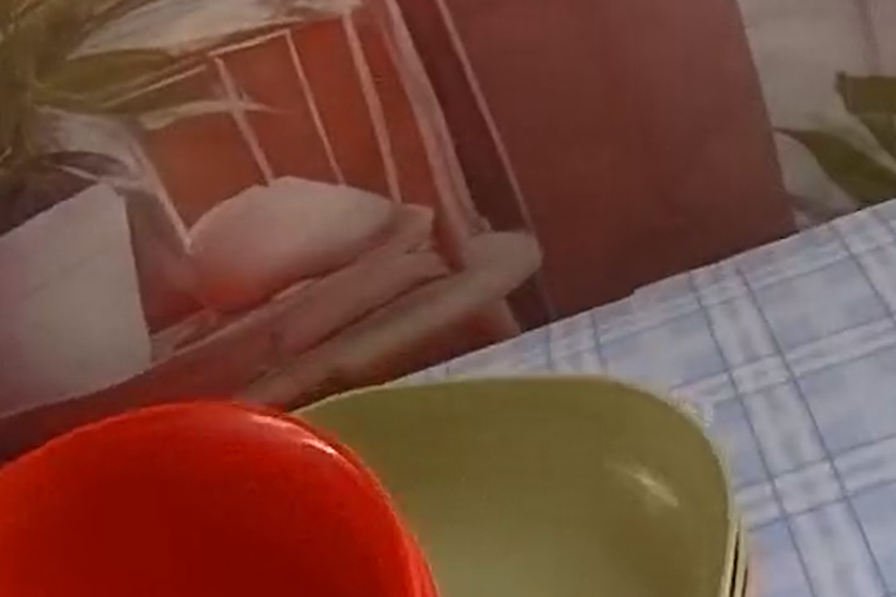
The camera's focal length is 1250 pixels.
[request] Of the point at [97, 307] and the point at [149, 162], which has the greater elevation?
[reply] The point at [149, 162].
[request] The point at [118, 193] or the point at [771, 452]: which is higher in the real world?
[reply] The point at [118, 193].
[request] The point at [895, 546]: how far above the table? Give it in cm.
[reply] ~0.0 cm.
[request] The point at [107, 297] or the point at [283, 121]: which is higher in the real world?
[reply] The point at [283, 121].
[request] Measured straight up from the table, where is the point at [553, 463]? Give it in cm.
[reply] ~4.0 cm.
